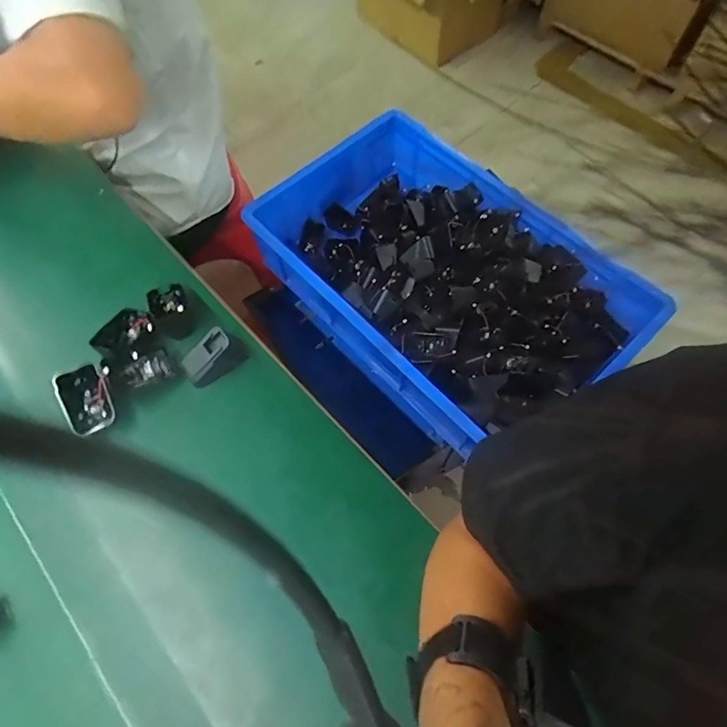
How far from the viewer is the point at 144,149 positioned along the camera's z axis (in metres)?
0.71

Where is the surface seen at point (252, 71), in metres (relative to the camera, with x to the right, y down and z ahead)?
(-0.430, -1.136, 1.778)

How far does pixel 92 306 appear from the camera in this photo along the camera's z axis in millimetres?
699

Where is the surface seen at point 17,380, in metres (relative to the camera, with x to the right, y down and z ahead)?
(-0.515, 0.026, 0.680)

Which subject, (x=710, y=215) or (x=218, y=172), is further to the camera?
(x=710, y=215)

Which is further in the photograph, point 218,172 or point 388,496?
point 218,172

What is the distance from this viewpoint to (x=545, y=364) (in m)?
0.73

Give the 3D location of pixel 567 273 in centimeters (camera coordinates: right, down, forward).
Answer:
(34.1, -15.1, 76.4)

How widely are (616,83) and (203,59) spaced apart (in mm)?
2041

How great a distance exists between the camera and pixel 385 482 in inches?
18.74

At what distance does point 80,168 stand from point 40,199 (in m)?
0.07

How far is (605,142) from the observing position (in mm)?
1355

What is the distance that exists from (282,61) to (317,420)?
174.3cm

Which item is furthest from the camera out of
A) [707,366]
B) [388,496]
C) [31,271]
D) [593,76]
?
[593,76]

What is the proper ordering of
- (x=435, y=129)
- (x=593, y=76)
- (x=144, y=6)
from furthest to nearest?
(x=593, y=76)
(x=435, y=129)
(x=144, y=6)

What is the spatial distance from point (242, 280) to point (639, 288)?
2.681ft

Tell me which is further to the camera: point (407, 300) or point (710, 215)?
point (710, 215)

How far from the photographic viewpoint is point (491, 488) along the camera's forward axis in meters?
0.35

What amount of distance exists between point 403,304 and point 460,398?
0.564 feet

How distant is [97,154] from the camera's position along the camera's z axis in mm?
729

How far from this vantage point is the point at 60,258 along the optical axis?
66.9 cm

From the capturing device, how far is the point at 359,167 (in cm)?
90.7
